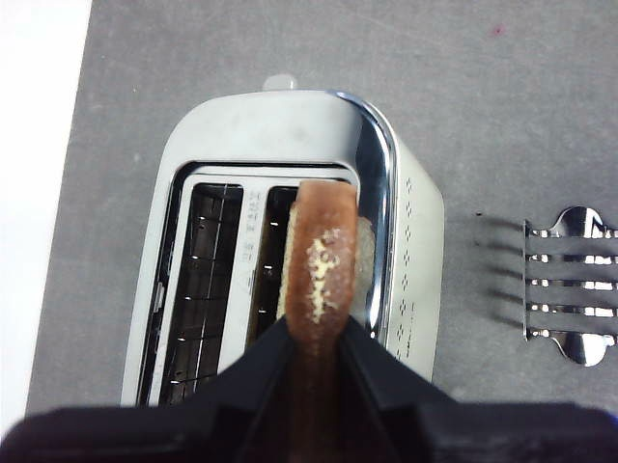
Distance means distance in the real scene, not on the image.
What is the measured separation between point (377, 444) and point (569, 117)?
0.35m

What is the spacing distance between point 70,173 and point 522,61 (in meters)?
0.55

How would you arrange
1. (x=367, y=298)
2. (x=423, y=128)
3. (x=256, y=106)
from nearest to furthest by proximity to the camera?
(x=367, y=298) → (x=256, y=106) → (x=423, y=128)

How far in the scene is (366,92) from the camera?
423 millimetres

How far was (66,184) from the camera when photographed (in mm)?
584

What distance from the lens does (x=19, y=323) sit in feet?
1.81

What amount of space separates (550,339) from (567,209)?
0.325 feet

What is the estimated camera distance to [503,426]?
0.05m

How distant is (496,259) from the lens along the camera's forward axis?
35.6 centimetres

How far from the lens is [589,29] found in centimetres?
34.5

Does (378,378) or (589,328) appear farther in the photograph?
(589,328)

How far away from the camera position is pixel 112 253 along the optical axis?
534 mm

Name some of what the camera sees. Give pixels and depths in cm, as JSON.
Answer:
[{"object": "rack", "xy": [571, 285], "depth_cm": 33.1}, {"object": "slice", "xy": [320, 261], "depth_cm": 10.4}]

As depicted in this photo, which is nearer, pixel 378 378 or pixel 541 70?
pixel 378 378

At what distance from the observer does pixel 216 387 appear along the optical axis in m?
0.09

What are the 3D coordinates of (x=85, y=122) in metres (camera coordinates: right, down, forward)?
(-0.306, -0.145, 0.584)

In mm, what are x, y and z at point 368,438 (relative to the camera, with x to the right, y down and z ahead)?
(10, 40, 85)

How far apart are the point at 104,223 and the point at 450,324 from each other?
1.390 ft
